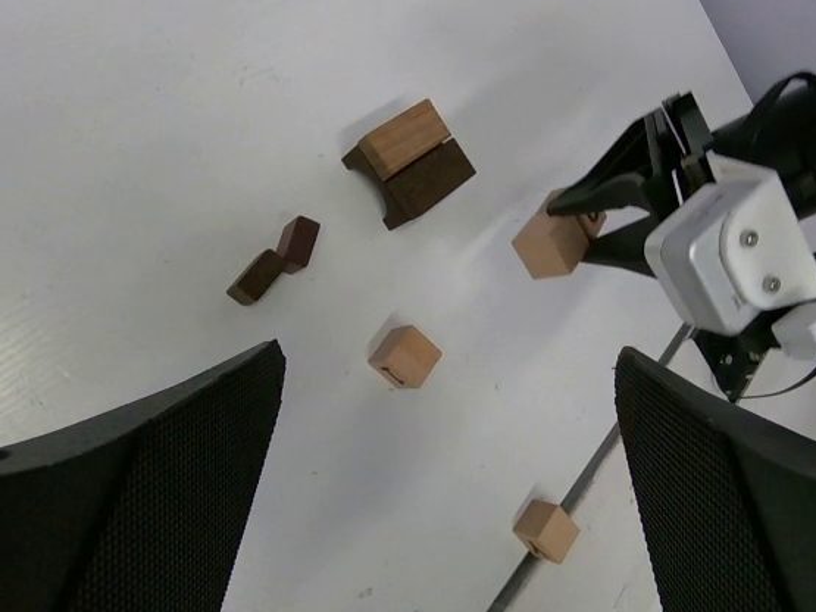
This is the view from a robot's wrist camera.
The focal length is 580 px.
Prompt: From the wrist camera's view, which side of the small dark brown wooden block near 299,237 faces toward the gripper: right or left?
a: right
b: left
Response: a

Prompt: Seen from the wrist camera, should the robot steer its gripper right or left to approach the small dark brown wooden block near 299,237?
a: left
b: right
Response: a

